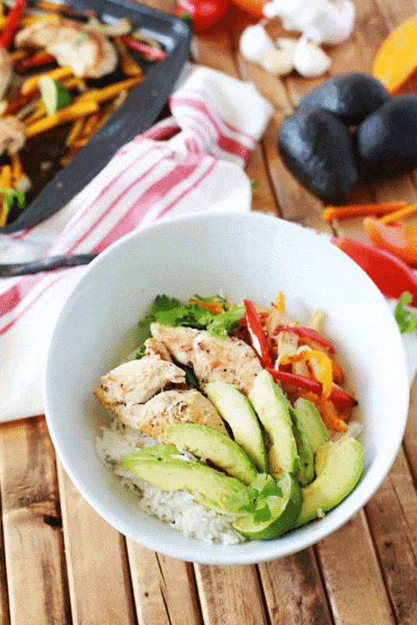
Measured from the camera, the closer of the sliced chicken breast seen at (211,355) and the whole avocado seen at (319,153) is the sliced chicken breast.
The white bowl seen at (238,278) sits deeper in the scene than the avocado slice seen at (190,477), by 115 millimetres.
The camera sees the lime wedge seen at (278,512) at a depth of 482 millimetres.
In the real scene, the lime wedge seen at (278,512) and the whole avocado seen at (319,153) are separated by 319 millimetres, point to point.
